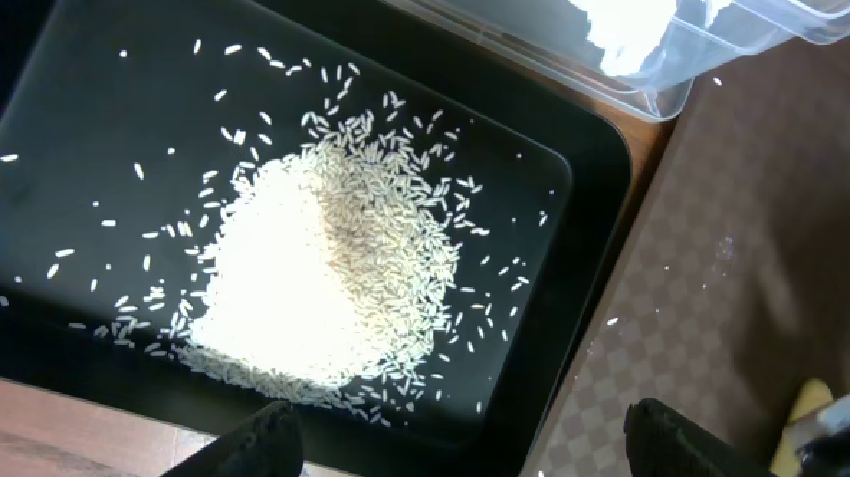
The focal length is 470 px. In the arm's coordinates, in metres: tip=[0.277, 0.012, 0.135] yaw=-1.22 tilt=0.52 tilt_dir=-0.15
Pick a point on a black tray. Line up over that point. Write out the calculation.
Black tray: at (104, 108)
Going straight down, the gripper lands at: (383, 325)
Gap right in the picture ≈ -0.121 m
Gap up in the picture ≈ 0.097 m
Picture right, in the arm's axes = (cos(yaw), sin(yaw)) = (cos(-1.22), sin(-1.22)) = (0.344, -0.939)
Picture up, in the arm's axes = (-sin(yaw), cos(yaw)) = (0.939, 0.344)
Move = gap right × picture right + gap up × picture up = -0.121 × (0.344, -0.939) + 0.097 × (0.939, 0.344) = (0.049, 0.147) m
Target = tip + move = (0.277, 0.012) + (0.049, 0.147) = (0.326, 0.159) m
Length of the move = √(0.049² + 0.147²) = 0.155 m
Lined up already (within 0.02 m)? 0.155 ≥ 0.02, so no
